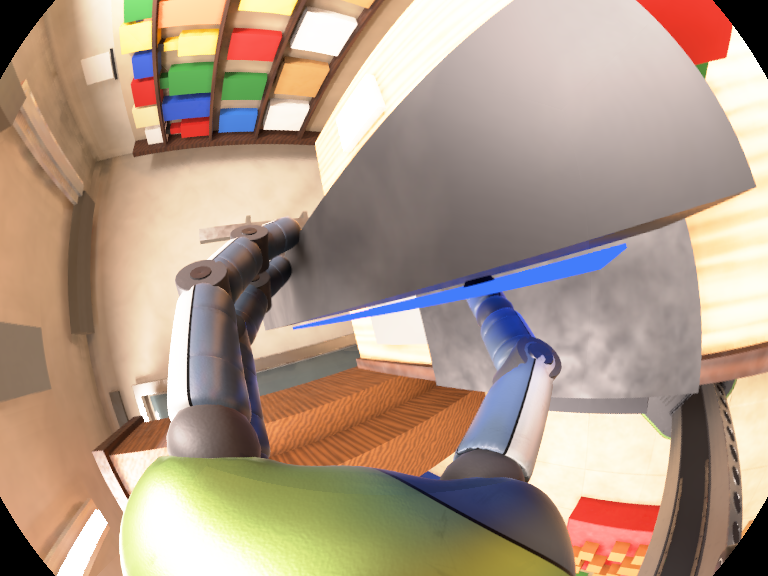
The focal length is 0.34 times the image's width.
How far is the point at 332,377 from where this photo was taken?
221.3cm

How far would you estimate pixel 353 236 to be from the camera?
0.242ft

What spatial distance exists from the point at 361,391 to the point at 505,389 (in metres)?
1.728

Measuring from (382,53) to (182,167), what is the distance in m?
2.916

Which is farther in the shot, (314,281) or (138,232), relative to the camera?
(138,232)

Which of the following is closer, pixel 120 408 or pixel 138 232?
pixel 120 408

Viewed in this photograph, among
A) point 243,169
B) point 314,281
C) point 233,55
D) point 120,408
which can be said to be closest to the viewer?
point 314,281

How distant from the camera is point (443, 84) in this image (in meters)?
0.038

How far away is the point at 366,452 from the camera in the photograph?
1.207 meters

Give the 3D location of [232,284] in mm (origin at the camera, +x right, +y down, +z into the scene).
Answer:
(-48, -1, 74)

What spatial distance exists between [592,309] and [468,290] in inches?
10.19

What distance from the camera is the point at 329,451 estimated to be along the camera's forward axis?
127.2 centimetres

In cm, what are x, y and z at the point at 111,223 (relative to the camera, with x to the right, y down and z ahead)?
(-296.2, -70.1, 169.4)

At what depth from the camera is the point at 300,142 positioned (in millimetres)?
2564

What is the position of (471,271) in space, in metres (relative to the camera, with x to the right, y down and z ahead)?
(0.015, -0.003, 0.042)

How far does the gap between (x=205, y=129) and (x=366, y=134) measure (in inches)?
87.89

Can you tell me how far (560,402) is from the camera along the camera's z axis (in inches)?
13.75

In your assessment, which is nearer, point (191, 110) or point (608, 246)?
point (608, 246)

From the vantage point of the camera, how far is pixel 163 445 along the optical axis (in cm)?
94.9

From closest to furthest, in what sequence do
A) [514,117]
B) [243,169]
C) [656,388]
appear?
1. [514,117]
2. [656,388]
3. [243,169]

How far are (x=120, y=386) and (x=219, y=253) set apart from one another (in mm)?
3123

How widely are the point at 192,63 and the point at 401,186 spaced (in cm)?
253.3

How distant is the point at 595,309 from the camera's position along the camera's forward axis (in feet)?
0.750
